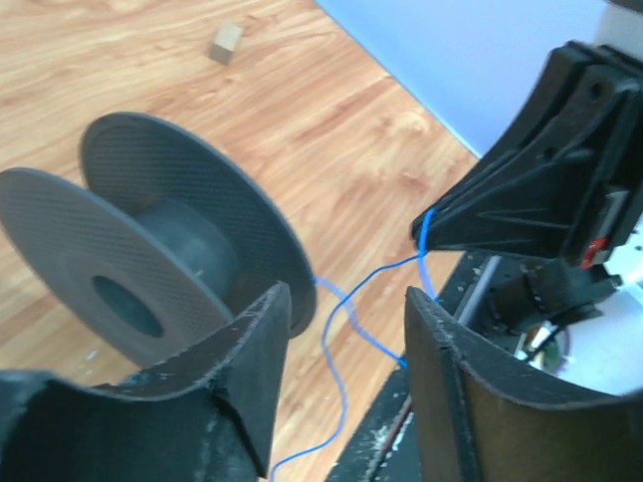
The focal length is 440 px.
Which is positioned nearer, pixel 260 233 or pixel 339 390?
pixel 260 233

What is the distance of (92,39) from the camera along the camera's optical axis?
48.7cm

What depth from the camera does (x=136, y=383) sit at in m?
0.074

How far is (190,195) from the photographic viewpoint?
0.861 feet

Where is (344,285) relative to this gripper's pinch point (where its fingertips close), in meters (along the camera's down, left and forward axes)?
(0.030, -0.016, 0.323)

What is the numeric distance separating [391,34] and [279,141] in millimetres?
364

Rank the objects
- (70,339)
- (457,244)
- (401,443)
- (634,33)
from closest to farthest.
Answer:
(634,33) → (457,244) → (70,339) → (401,443)

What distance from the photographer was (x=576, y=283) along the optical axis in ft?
1.398

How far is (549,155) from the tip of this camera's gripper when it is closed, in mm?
128

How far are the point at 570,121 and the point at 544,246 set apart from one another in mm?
73

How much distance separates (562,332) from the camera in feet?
1.872

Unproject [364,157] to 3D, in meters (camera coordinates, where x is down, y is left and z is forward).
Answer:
(-0.112, -0.058, 0.582)

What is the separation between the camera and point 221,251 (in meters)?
0.266

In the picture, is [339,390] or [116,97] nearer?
[339,390]

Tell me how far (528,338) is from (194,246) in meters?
0.463

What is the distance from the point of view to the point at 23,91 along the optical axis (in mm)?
426

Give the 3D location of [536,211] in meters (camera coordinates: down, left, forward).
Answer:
(-0.016, -0.112, 0.220)

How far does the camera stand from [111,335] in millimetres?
329

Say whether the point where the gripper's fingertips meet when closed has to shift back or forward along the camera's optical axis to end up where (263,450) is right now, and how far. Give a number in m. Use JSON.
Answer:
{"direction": "back", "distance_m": 0.039}

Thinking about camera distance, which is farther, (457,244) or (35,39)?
(35,39)

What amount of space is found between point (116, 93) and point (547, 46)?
23.10 inches

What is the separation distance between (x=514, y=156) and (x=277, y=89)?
42.0 centimetres

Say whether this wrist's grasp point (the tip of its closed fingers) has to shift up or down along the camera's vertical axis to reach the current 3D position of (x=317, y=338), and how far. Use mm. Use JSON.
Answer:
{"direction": "down", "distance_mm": 78}

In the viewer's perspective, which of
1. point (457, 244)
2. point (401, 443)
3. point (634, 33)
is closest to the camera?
point (634, 33)

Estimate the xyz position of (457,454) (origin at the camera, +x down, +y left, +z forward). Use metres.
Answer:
(0.039, -0.025, 0.078)

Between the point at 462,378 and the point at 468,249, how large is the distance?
6.69 inches

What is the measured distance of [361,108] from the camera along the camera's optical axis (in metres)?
0.628
